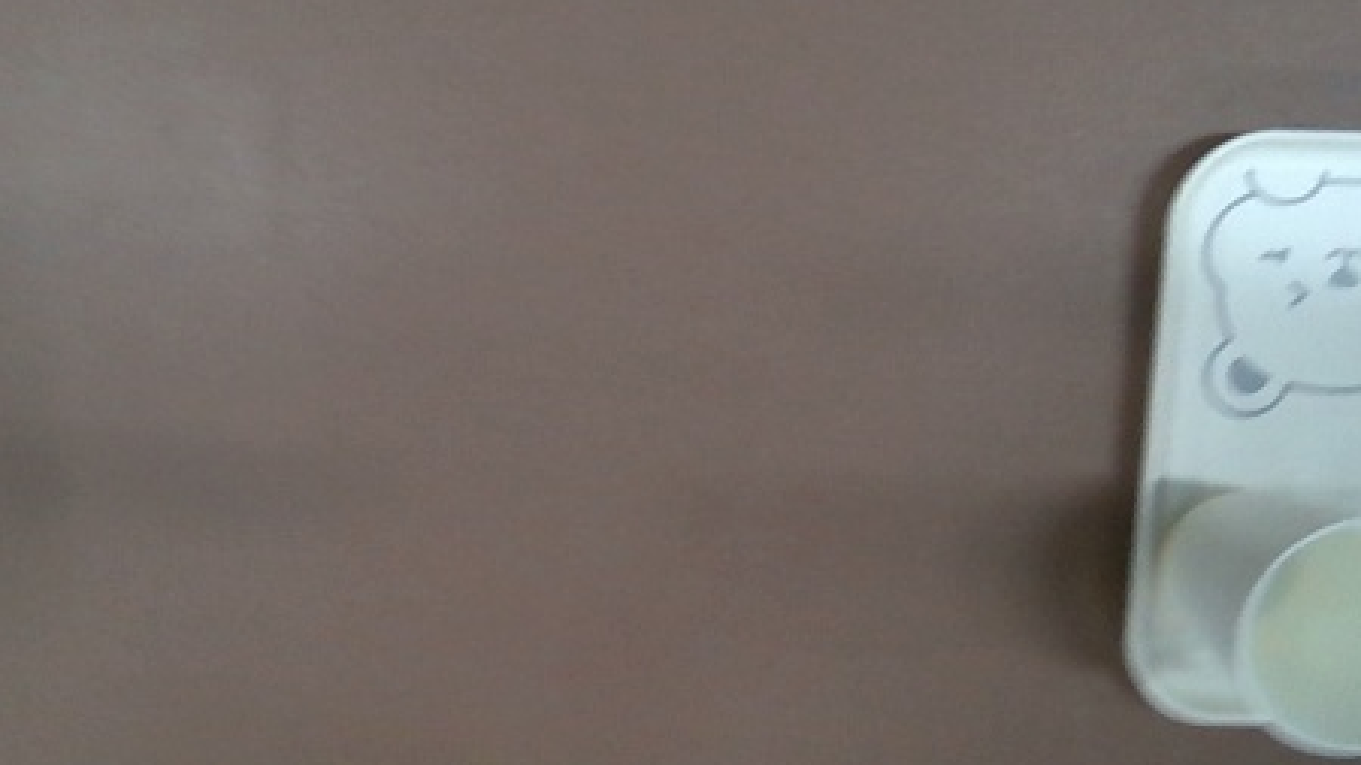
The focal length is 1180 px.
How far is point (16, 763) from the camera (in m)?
0.479
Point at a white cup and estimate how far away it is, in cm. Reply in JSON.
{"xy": [1350, 624], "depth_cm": 38.1}
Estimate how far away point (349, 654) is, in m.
0.466
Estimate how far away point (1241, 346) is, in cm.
43.1
